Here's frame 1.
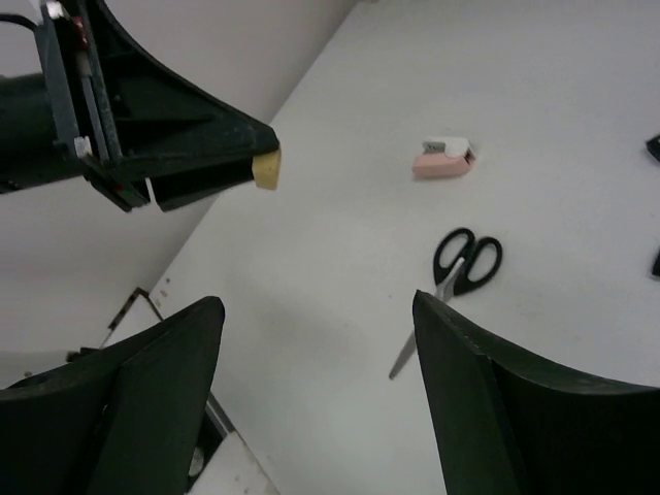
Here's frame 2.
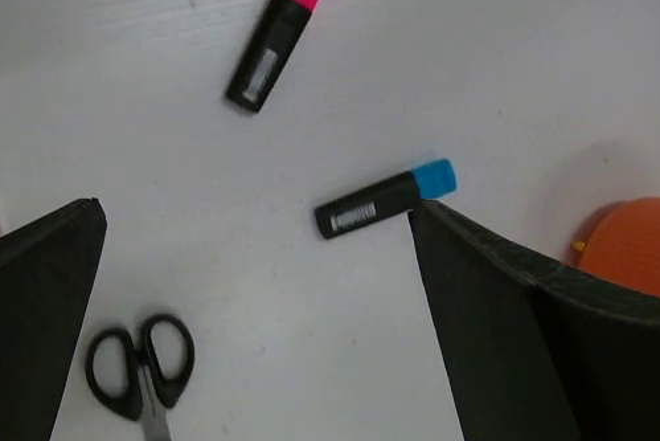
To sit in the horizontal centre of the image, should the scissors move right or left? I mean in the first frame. left
